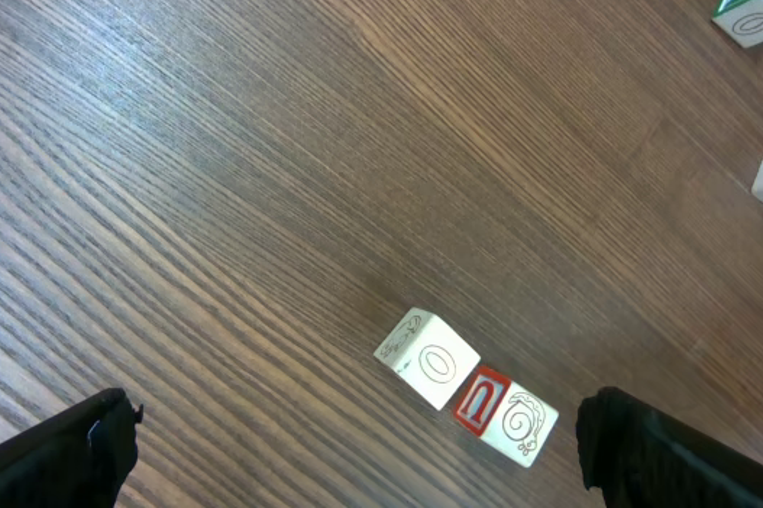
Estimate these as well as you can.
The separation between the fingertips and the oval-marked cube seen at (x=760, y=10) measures 324 mm.
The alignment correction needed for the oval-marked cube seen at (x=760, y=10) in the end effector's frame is 222 mm to the right and 77 mm up.
